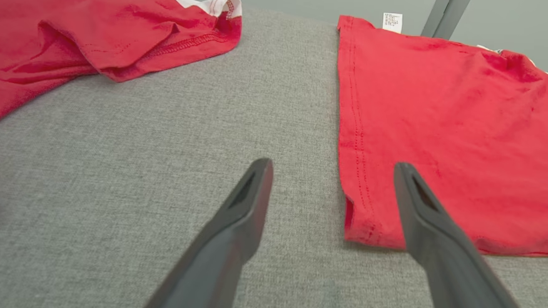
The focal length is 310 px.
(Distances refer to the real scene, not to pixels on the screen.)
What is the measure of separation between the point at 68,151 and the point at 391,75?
0.249 m

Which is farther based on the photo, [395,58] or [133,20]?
[395,58]

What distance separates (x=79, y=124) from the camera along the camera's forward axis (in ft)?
0.636

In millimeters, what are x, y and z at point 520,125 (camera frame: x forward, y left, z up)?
(236, -216, 26)

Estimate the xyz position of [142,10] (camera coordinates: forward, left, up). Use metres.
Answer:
(0.256, 0.103, 0.115)

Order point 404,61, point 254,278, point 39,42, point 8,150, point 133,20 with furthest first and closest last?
point 404,61, point 133,20, point 39,42, point 8,150, point 254,278

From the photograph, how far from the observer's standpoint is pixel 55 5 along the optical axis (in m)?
0.251

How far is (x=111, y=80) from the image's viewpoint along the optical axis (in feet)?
0.734

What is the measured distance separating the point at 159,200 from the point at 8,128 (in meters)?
0.101

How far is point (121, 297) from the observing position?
13.4cm

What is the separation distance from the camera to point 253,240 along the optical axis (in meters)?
0.084

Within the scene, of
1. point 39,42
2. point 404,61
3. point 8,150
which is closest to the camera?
point 8,150

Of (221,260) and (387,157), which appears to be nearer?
(221,260)

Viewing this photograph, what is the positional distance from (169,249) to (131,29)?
0.571 ft

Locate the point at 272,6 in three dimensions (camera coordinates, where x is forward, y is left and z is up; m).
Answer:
(0.654, 0.003, 0.316)

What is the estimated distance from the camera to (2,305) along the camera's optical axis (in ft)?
0.424

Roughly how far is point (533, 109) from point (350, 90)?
198mm

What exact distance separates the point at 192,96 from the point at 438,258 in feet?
0.628

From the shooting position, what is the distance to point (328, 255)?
0.496 ft

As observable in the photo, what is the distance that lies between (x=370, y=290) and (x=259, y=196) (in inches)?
3.60

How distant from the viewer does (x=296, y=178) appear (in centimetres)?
18.0

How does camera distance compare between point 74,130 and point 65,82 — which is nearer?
point 74,130

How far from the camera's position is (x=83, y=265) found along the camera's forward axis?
14.1 cm
